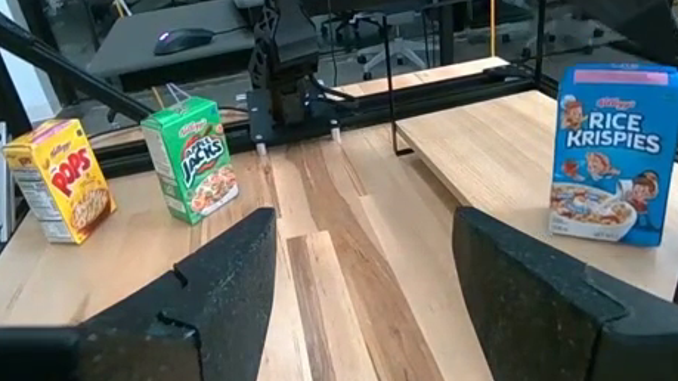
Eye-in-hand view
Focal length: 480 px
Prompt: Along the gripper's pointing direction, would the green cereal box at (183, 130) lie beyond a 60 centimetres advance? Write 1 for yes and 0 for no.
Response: 0

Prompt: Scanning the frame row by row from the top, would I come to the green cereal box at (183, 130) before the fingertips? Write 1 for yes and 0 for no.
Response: 1.

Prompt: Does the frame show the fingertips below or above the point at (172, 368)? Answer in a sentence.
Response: The fingertips appear above the point at (172, 368) in the frame.

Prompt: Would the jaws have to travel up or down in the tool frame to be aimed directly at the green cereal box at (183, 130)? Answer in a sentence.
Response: Shift down.

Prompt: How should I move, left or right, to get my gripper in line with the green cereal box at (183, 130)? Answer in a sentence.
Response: I'm going with left.

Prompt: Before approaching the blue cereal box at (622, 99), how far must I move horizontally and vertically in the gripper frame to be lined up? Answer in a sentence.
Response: Move the gripper 18.6 centimetres right and 3.0 centimetres down.

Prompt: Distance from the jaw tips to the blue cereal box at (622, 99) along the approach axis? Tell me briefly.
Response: 21.2 centimetres ahead.

